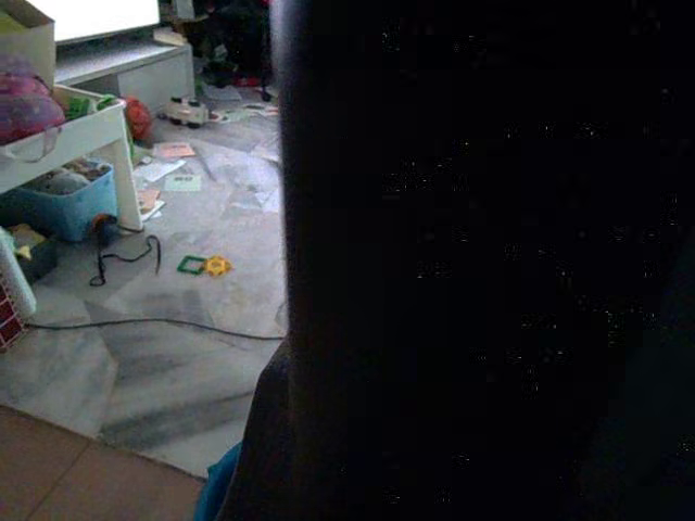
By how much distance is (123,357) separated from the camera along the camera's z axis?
100.2 centimetres

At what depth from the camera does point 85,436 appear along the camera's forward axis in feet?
2.81

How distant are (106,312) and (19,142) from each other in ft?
1.39

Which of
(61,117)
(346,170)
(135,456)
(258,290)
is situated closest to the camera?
(346,170)

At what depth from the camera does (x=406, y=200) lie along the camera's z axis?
45 millimetres

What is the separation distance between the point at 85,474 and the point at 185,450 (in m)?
0.17

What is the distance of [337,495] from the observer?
0.06 m

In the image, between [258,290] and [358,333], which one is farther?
[258,290]

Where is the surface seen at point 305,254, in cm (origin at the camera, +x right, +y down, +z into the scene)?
(-0.4, 0.0, 4.9)

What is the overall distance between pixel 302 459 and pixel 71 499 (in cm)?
93.8

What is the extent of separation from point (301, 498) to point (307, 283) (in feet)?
0.11

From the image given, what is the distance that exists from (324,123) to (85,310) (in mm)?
1238

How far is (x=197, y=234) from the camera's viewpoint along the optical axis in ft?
4.56

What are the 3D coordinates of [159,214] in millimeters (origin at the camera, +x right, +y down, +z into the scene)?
(-610, -146, 1448)

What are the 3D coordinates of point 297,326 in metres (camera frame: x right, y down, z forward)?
(-0.006, 0.008, 0.054)

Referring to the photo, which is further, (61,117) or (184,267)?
(184,267)

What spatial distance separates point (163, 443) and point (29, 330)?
455 millimetres

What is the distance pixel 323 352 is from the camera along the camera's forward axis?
0.05 metres

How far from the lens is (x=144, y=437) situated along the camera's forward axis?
86.8 centimetres

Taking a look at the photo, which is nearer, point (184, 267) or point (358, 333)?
point (358, 333)

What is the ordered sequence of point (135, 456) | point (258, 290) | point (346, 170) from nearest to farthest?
point (346, 170), point (135, 456), point (258, 290)

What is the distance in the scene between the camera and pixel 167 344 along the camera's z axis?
104.4 centimetres

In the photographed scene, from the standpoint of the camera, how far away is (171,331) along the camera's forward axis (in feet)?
3.52
